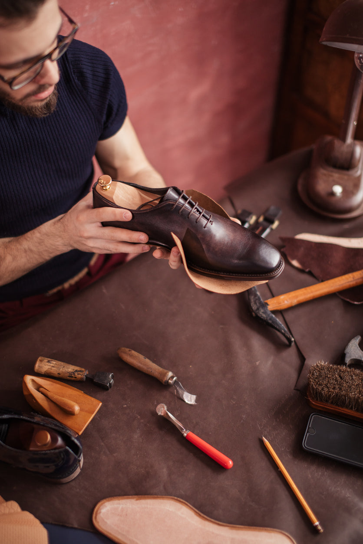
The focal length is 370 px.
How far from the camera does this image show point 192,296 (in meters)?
1.04

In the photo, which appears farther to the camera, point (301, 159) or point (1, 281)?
point (301, 159)

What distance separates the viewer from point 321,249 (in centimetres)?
109

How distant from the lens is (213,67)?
181 cm

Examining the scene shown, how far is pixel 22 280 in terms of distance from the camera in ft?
4.08

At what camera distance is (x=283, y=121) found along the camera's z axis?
88.7 inches

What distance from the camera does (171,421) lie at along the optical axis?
2.62 ft

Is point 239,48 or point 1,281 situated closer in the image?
point 1,281

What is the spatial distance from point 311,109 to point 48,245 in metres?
1.63

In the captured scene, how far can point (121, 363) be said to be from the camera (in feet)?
2.99

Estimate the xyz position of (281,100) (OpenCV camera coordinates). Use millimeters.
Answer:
(597, -1029, 2205)

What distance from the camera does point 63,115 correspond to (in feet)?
3.55

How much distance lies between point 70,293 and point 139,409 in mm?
656

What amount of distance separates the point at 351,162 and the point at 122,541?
1182 millimetres

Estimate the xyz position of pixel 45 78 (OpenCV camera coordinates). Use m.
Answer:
(-0.30, -0.43, 0.81)

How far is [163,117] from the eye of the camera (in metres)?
1.83

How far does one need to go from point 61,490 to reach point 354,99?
1.25m

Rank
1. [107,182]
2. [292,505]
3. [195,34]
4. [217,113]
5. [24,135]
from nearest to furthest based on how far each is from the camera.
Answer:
[292,505] → [107,182] → [24,135] → [195,34] → [217,113]

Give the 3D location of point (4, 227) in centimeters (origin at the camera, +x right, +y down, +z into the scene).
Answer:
(-54, -14, 112)

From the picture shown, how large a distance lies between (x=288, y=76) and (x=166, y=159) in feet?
2.74

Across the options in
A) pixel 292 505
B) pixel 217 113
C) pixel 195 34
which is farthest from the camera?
pixel 217 113

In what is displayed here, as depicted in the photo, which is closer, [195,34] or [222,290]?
[222,290]

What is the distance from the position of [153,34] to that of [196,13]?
23 centimetres
